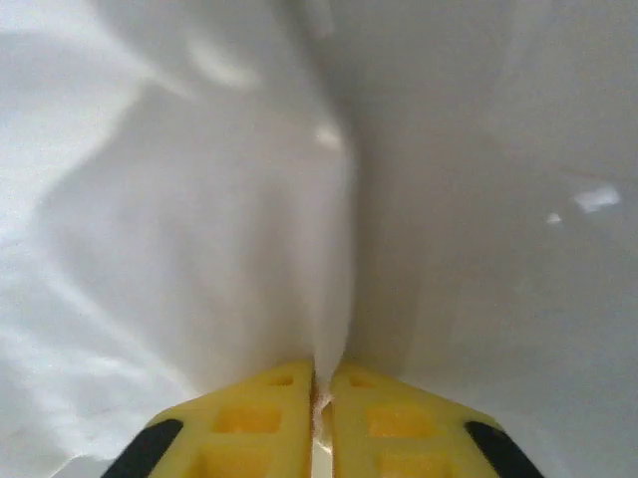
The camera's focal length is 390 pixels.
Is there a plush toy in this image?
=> No.
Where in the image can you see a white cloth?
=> (x=333, y=249)
